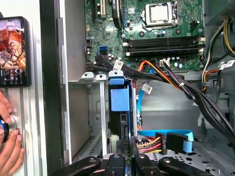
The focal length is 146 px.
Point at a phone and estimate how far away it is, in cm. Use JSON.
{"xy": [12, 51], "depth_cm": 34.2}
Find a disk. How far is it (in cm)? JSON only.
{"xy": [121, 110], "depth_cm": 17.2}
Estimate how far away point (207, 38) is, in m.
0.301
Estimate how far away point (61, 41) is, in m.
0.165
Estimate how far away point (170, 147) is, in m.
0.167
